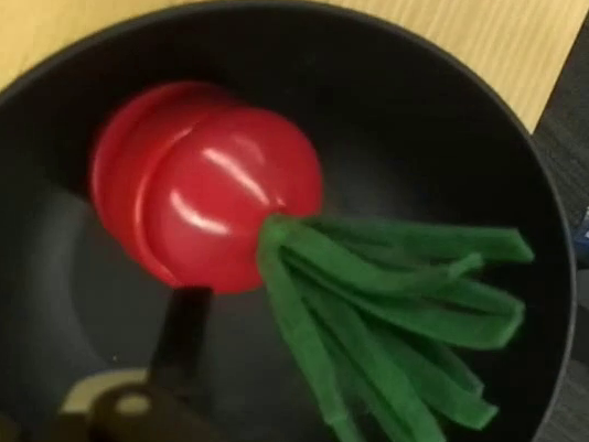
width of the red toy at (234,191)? approx. 48 mm
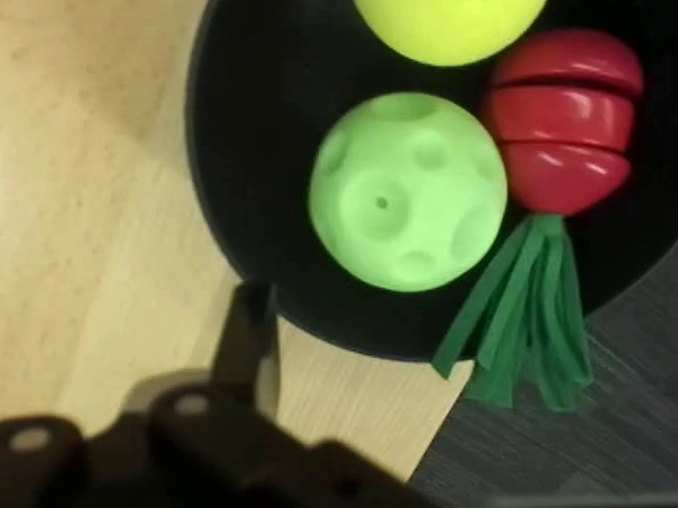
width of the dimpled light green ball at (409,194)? approx. 60 mm
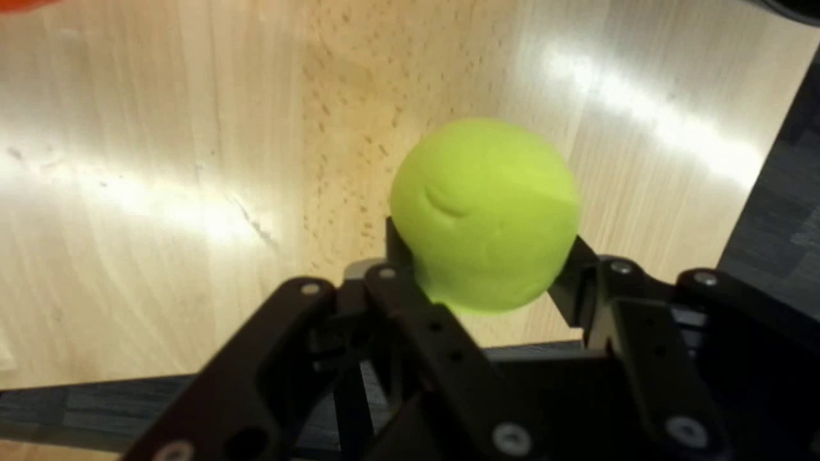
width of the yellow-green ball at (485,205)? approx. 50 mm
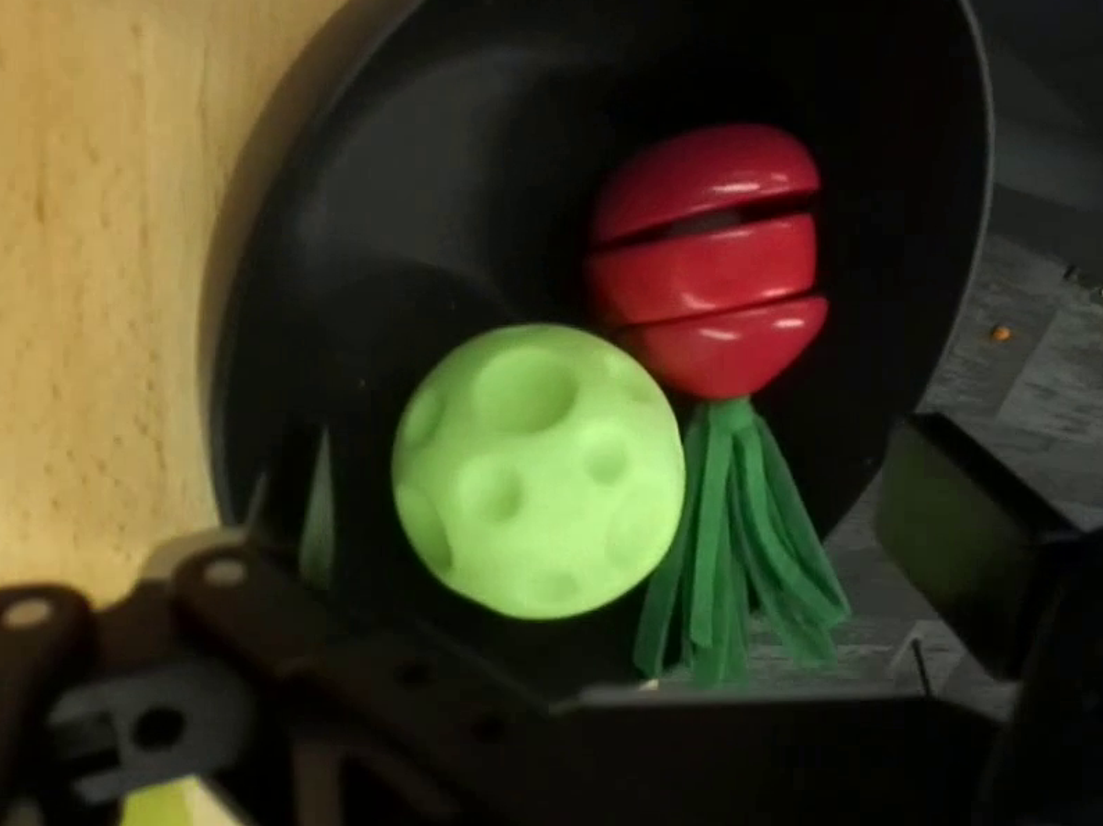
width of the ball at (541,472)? approx. 63 mm
